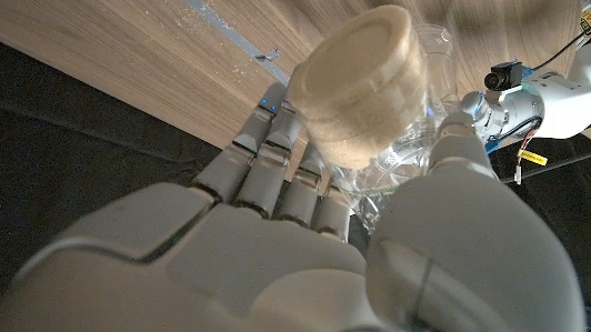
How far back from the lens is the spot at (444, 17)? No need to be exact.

approximately 37 cm

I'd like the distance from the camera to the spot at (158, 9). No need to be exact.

approximately 38 cm

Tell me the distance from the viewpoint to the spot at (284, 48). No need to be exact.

approximately 42 cm

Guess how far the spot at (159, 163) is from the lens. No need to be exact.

approximately 53 cm

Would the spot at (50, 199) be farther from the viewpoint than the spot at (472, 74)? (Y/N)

N

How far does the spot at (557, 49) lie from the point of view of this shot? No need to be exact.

approximately 42 cm

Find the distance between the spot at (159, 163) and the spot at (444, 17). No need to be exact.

approximately 58 cm

